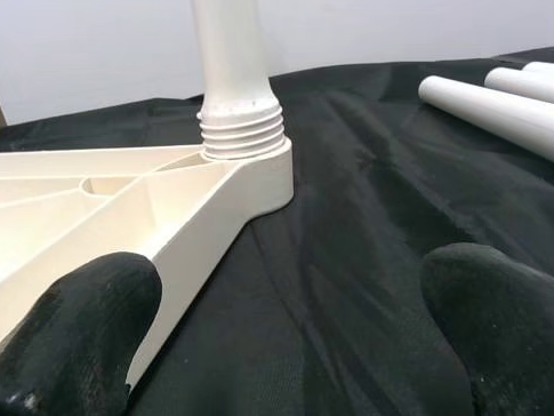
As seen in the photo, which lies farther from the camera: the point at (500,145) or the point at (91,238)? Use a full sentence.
Of the point at (500,145) and the point at (91,238), the one with the larger depth is the point at (500,145).
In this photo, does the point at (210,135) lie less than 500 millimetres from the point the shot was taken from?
yes
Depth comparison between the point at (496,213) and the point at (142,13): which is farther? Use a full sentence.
Looking at the point at (496,213) and the point at (142,13), the one further back is the point at (142,13).
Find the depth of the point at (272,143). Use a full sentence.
The distance between the lens and the point at (272,143) is 248 millimetres.
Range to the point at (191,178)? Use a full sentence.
The camera is separated from the point at (191,178) by 245 millimetres.
